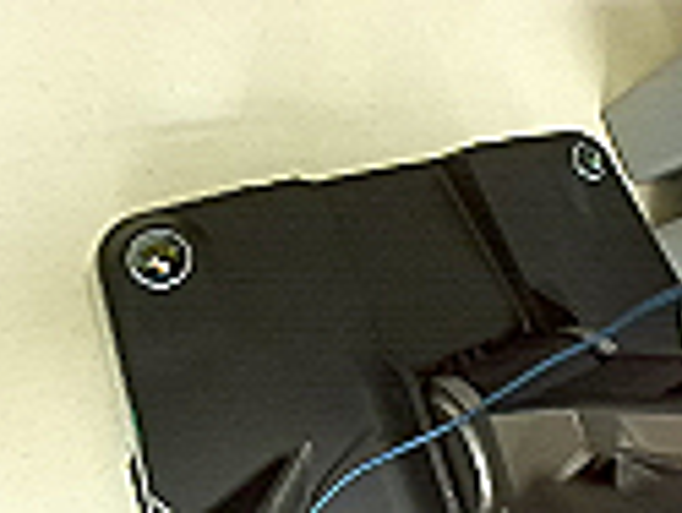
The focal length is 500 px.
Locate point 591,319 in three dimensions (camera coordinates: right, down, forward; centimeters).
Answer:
(28.8, 7.2, 54.7)

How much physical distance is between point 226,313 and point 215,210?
0.102m

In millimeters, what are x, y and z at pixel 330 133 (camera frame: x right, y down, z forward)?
(-18, -215, 873)

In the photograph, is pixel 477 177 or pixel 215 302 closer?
pixel 215 302

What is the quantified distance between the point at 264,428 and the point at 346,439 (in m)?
0.071

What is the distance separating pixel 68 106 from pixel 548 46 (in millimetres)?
952

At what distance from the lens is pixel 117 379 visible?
0.433 m

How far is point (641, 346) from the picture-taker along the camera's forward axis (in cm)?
55.2

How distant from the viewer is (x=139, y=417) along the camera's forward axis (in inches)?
16.69

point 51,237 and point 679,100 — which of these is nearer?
point 51,237

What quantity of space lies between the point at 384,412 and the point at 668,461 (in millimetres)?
241

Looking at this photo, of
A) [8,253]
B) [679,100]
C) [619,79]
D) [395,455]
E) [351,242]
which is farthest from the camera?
[619,79]

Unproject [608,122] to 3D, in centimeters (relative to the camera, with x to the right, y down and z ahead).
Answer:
(59.2, -29.7, 105.2)

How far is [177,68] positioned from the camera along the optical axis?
0.823 metres

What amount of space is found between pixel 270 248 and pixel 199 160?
37.2 centimetres

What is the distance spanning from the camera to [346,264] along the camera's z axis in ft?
1.616

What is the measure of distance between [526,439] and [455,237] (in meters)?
0.281

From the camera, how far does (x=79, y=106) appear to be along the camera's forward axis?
76.8cm

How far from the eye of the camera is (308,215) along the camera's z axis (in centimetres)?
50.5

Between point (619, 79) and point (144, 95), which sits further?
point (619, 79)

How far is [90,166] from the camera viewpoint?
0.751m

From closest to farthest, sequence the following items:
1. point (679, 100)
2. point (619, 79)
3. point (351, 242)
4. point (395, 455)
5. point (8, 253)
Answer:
point (395, 455), point (351, 242), point (8, 253), point (679, 100), point (619, 79)

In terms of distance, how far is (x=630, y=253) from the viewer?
60.2 cm
